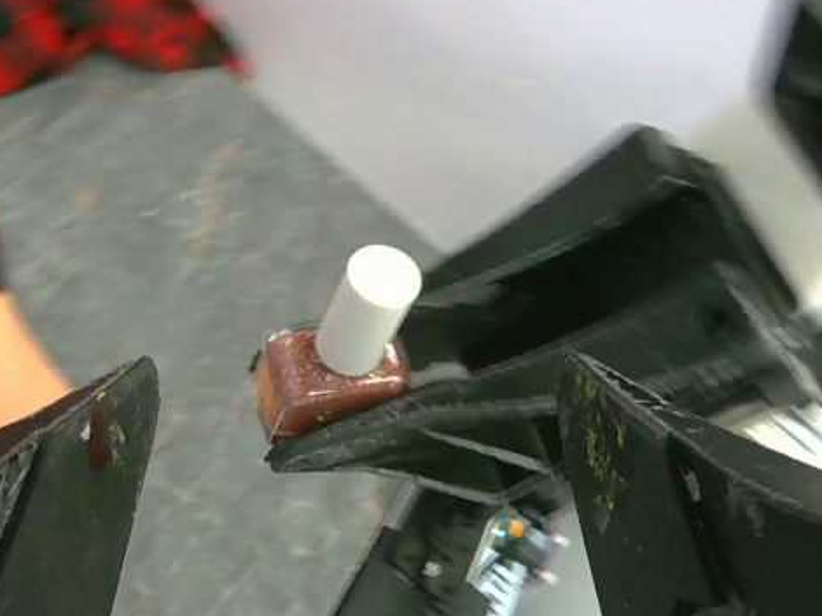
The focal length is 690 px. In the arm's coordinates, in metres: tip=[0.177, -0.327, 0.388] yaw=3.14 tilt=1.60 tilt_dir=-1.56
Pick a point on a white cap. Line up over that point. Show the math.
White cap: pixel (380, 286)
Spot straight below the gripper: (305, 431)
Gap right in the image ≈ -0.005 m (measured in the arm's xy plane; from this camera angle, the point appears right of the landing spot)
Gap up in the image ≈ 0.008 m
Image right, in the arm's axes = (cos(yaw), sin(yaw)) = (cos(3.14), sin(3.14)) = (-1.000, 0.002)
Image up, in the arm's axes = (-sin(yaw), cos(yaw)) = (-0.002, -1.000)
Move = gap right · image right + gap up · image up = -0.005 · (-1.000, 0.002) + 0.008 · (-0.002, -1.000) = (0.005, -0.008) m
Goal = tip + move = (0.177, -0.327) + (0.005, -0.008) = (0.182, -0.335) m
Length of the move = √(0.005² + (-0.008)²) = 0.009 m
Lined up before the move (within 0.02 m)? 0.009 < 0.02, so yes
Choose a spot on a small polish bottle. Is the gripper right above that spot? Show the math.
Small polish bottle: pixel (338, 368)
Spot straight below the gripper: (305, 431)
Gap right in the image ≈ 0.001 m
Gap up in the image ≈ 0.009 m
Image right, in the arm's axes = (cos(yaw), sin(yaw)) = (cos(3.14), sin(3.14)) = (-1.000, 0.002)
Image up, in the arm's axes = (-sin(yaw), cos(yaw)) = (-0.002, -1.000)
Move = gap right · image right + gap up · image up = 0.001 · (-1.000, 0.002) + 0.009 · (-0.002, -1.000) = (-0.001, -0.009) m
Goal = tip + move = (0.177, -0.327) + (-0.001, -0.009) = (0.176, -0.336) m
Length of the move = √((-0.001)² + (-0.009)²) = 0.009 m
Lined up (within 0.02 m)? 0.009 < 0.02, so yes
